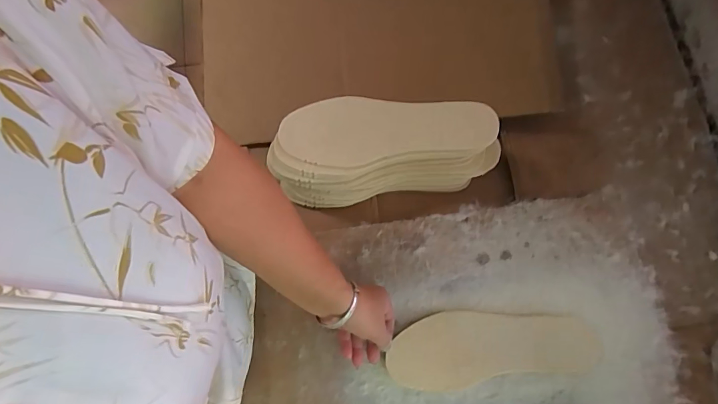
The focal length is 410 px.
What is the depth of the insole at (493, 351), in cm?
52.2
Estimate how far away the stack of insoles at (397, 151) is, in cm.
54.5
